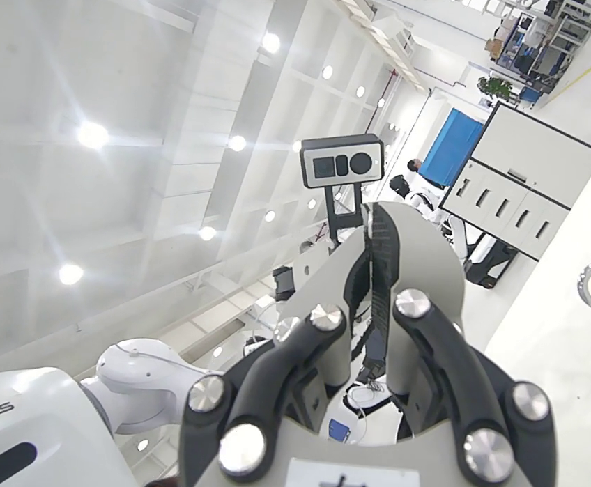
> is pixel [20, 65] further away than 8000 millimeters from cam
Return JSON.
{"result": false}
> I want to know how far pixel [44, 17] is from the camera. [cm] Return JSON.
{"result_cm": 305.9}
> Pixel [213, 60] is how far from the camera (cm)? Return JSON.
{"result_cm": 405.1}
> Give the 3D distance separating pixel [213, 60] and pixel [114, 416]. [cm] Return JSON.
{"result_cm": 432.0}
